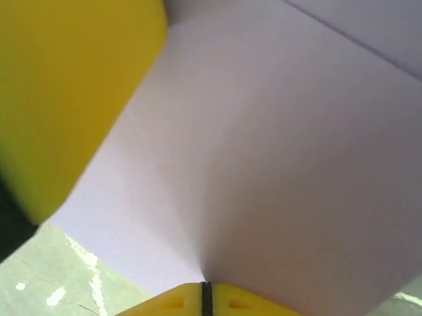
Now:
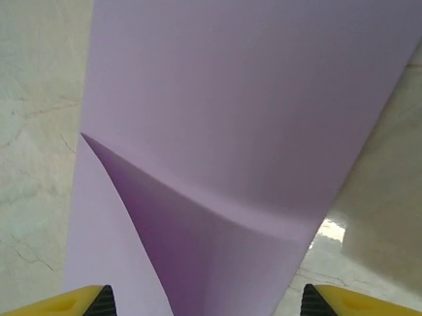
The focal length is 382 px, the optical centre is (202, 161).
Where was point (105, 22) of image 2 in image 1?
out of view
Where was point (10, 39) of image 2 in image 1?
out of view
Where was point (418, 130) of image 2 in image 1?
out of view
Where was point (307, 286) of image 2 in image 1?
on the gripper
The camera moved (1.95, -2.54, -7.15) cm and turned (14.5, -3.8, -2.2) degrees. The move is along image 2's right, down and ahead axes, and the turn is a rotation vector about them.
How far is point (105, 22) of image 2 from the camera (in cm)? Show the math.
Same point in image 1: out of view, so can't triangulate
Estimated depth ≈ 12.9 cm
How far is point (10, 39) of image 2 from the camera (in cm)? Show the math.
Same point in image 1: out of view, so can't triangulate
Estimated depth ≈ 16.2 cm
